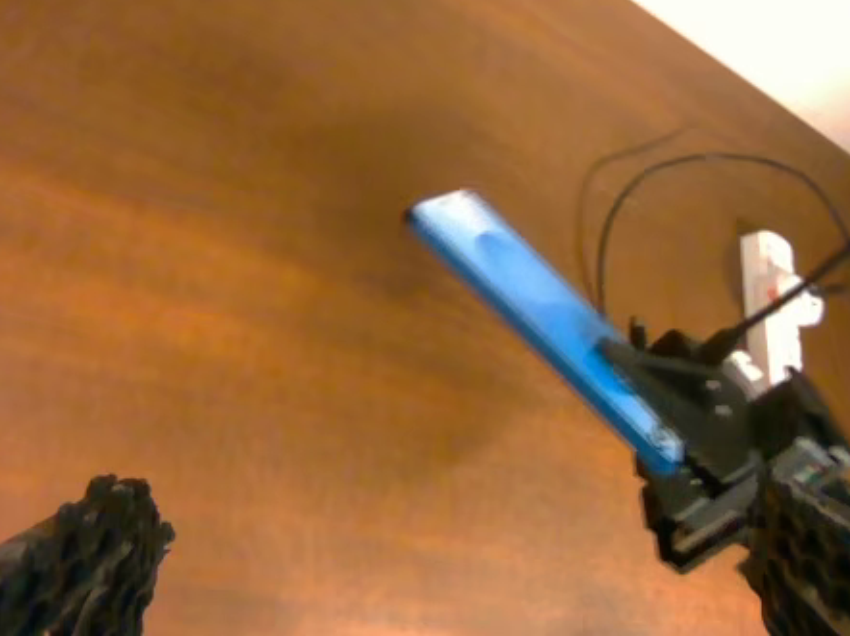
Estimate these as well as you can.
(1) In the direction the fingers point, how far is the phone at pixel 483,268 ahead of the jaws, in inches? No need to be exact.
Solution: 8 inches more.
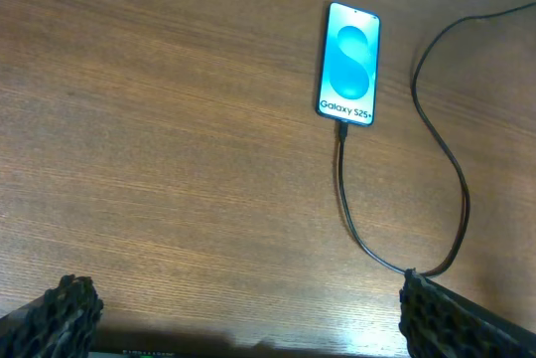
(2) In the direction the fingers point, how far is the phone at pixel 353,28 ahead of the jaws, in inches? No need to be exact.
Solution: 15 inches more.
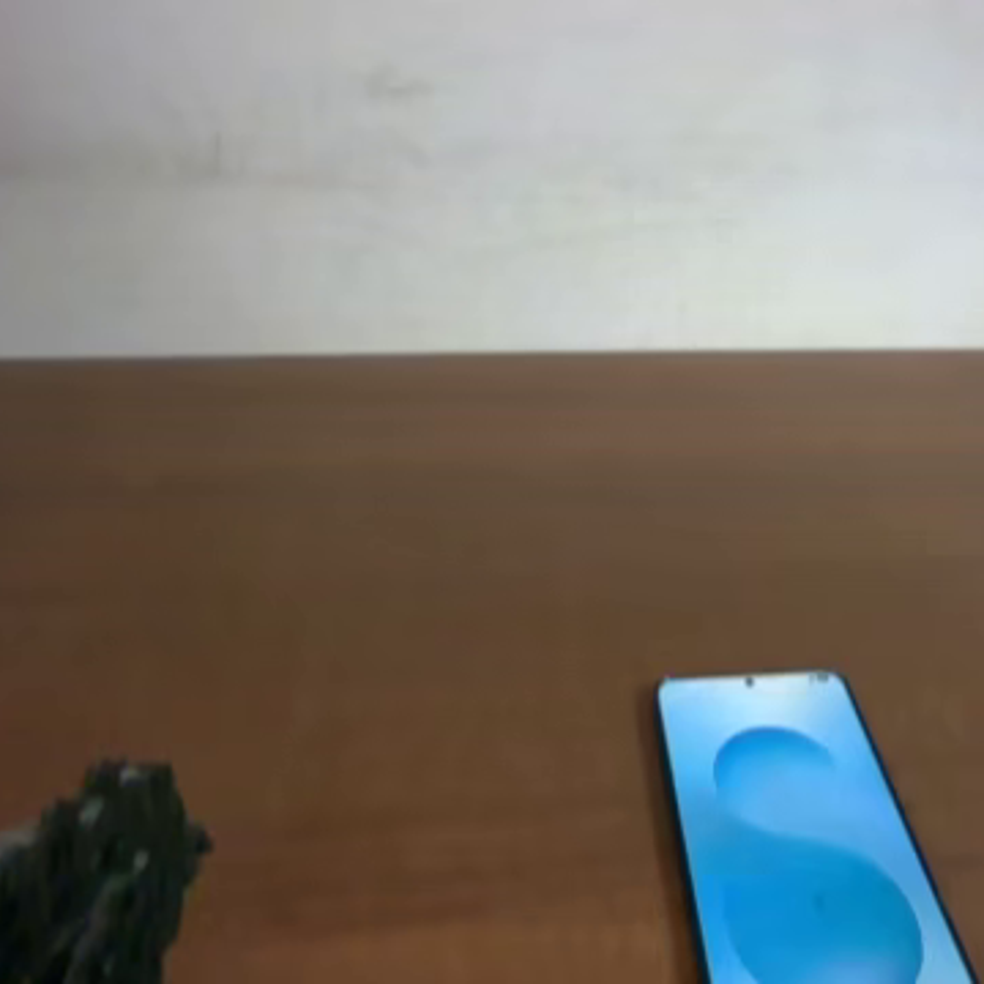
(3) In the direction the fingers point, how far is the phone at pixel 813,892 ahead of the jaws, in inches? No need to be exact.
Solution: 5 inches more.
